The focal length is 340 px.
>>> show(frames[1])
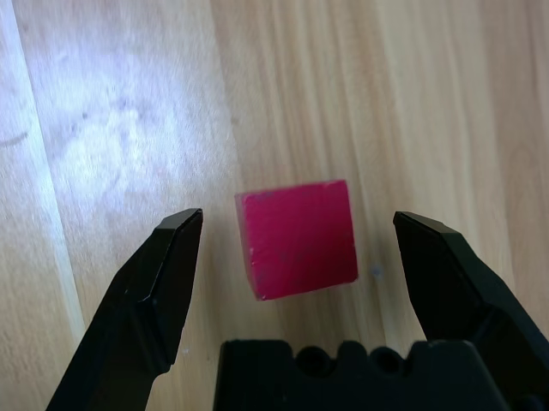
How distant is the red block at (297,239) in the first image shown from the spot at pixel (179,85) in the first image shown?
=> around 9.1 centimetres
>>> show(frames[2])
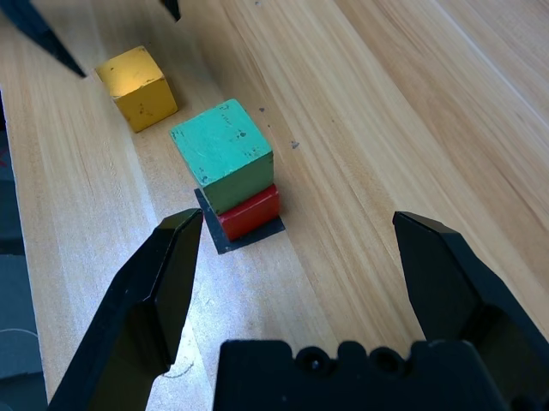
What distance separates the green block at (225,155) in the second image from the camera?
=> around 17.6 centimetres
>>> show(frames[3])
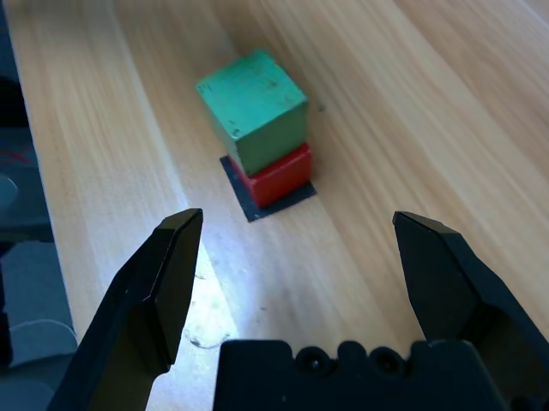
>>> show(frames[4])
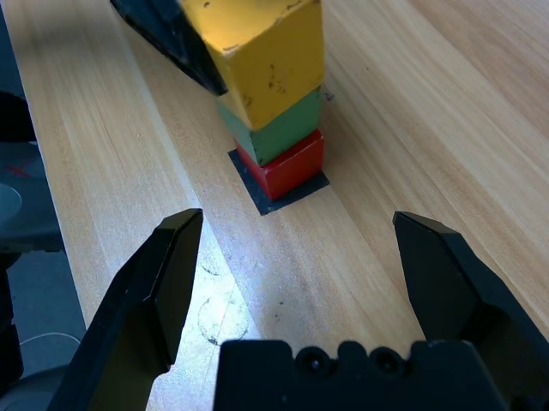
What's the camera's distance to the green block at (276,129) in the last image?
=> around 16.6 centimetres
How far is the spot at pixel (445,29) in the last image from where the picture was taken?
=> around 26.4 centimetres
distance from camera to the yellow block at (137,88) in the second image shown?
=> around 24.3 centimetres
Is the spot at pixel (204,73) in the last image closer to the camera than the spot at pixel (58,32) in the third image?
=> yep
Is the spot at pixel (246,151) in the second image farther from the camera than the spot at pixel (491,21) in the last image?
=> nope
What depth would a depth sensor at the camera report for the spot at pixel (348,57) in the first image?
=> around 16.8 centimetres
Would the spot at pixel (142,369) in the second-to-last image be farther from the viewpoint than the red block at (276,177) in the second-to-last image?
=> nope
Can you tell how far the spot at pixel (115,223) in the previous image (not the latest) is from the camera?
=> around 22.8 centimetres
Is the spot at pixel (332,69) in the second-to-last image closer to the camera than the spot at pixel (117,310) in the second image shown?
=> nope
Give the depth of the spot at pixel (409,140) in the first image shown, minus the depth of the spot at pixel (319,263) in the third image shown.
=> -3.5 centimetres
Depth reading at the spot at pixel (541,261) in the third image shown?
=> around 20.1 centimetres
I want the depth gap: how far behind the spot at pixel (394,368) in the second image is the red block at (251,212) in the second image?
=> around 15.1 centimetres
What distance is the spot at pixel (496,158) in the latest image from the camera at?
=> around 21.7 centimetres
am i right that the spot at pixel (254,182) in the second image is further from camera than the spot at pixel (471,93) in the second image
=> nope
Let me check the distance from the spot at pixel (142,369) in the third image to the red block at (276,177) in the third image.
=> around 13.6 centimetres
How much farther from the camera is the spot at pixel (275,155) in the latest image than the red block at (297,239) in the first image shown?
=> 6.6 centimetres
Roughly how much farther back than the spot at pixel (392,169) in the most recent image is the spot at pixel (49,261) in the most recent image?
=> around 86.0 centimetres
